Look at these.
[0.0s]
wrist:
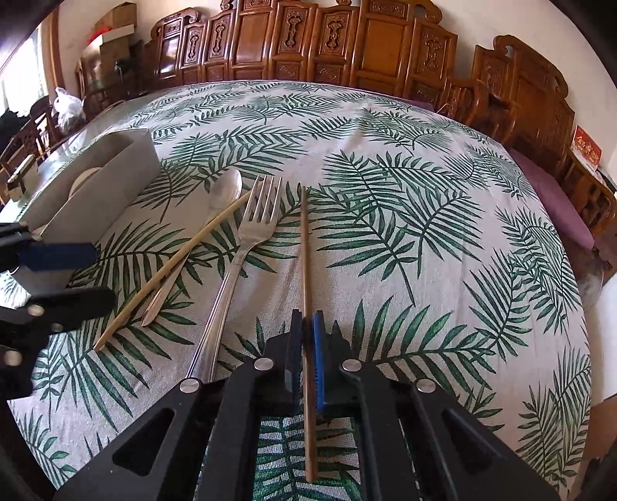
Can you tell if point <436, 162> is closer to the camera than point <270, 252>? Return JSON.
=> {"estimate": false}
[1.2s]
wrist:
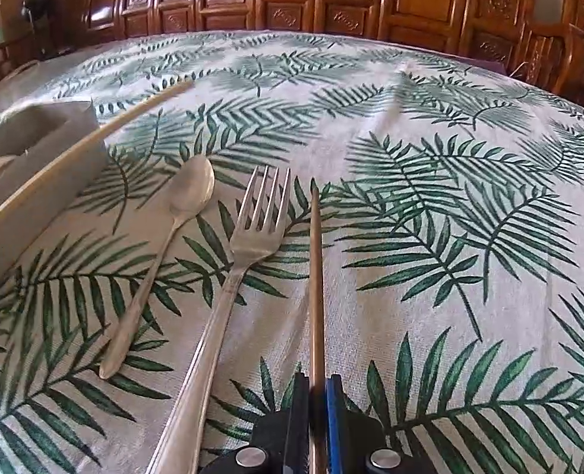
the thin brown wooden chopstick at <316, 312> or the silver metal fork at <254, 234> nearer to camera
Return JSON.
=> {"estimate": "thin brown wooden chopstick"}
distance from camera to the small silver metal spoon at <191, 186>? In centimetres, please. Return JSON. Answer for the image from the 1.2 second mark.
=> {"estimate_cm": 22.2}
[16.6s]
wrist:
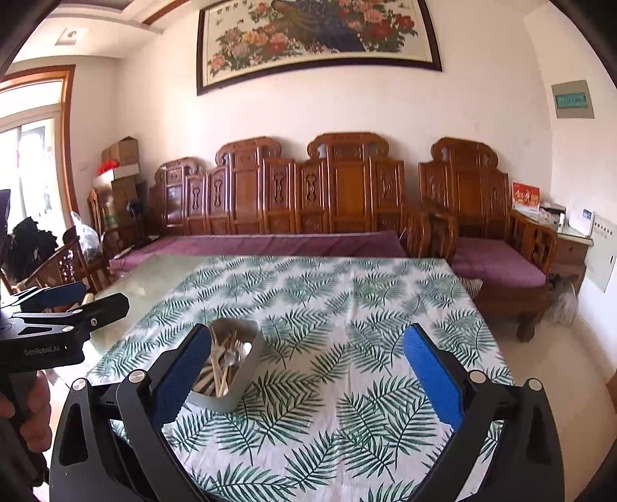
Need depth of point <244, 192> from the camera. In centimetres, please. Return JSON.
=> {"estimate_cm": 156.9}
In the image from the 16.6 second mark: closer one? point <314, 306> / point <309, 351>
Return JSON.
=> {"estimate": "point <309, 351>"}
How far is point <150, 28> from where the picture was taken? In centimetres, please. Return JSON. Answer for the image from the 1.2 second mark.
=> {"estimate_cm": 131.4}
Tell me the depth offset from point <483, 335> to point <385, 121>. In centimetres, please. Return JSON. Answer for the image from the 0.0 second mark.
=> {"estimate_cm": 20.5}
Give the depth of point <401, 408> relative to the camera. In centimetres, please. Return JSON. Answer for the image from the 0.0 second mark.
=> {"estimate_cm": 6.4}
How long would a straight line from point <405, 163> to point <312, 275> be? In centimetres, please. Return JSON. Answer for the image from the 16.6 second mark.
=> {"estimate_cm": 107.8}
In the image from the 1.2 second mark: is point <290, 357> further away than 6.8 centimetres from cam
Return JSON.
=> {"estimate": true}
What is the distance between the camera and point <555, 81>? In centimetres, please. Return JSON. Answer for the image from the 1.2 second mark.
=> {"estimate_cm": 53.5}
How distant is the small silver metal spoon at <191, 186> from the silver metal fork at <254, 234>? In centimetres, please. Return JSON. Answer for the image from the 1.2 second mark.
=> {"estimate_cm": 6.1}
